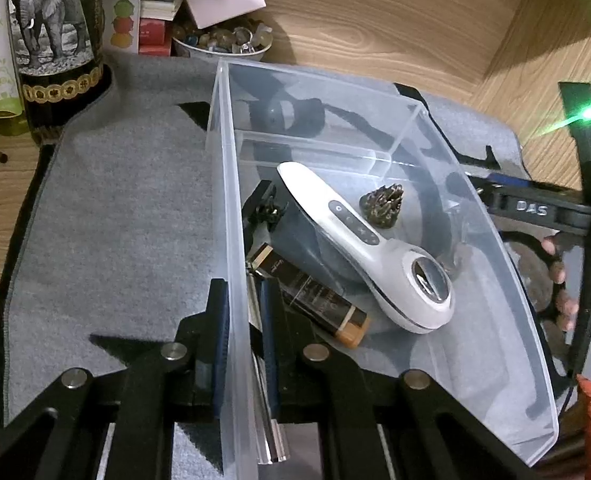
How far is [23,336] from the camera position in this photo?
0.401 feet

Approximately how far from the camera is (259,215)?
0.671 ft

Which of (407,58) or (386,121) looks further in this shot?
(407,58)

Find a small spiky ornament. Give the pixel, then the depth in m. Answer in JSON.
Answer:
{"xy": [381, 201], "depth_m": 0.237}

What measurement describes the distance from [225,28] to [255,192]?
19.2cm

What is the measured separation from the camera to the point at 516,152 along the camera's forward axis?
423mm

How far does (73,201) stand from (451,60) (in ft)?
1.83

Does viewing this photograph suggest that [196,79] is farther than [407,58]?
No

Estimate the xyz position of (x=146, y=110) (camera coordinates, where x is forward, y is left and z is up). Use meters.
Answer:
(0.229, 0.119, 0.105)

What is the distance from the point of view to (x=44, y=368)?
4.70 inches

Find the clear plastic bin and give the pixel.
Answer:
(226,160)

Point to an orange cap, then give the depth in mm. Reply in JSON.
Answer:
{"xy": [352, 330], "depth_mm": 177}

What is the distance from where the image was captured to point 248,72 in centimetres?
18.7

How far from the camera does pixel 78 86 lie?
17.0 cm

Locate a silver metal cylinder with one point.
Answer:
[262, 406]

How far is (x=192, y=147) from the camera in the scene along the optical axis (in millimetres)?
229

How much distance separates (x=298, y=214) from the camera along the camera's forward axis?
8.73 inches

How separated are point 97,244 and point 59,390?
0.13 metres

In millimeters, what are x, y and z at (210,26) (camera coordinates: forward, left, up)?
(259, 77, 207)

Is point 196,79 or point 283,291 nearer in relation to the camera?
point 283,291

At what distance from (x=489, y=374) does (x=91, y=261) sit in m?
0.26

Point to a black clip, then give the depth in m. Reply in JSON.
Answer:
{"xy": [263, 203], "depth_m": 0.208}

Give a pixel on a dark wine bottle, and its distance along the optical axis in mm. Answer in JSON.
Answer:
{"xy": [56, 2], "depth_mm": 112}
